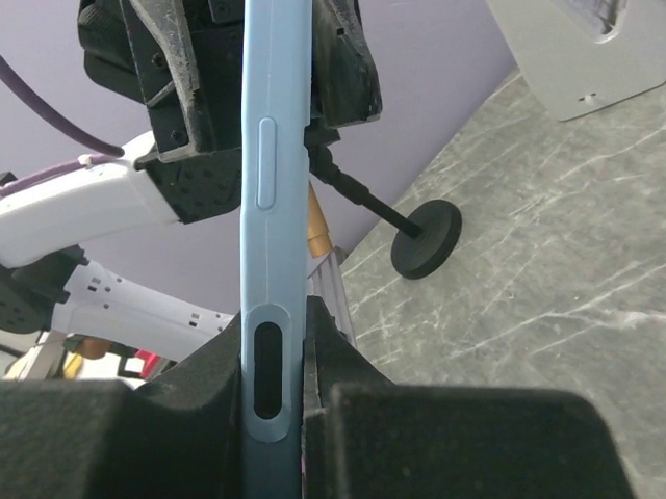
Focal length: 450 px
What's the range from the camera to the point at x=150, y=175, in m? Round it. 0.30 meters.
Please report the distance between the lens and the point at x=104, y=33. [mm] 242 millimeters.
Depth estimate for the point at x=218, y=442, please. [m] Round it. 0.06 meters.
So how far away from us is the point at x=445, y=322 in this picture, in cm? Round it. 49 centimeters.
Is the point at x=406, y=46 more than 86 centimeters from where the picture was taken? No.
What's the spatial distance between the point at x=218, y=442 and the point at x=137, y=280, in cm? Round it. 78 centimeters.
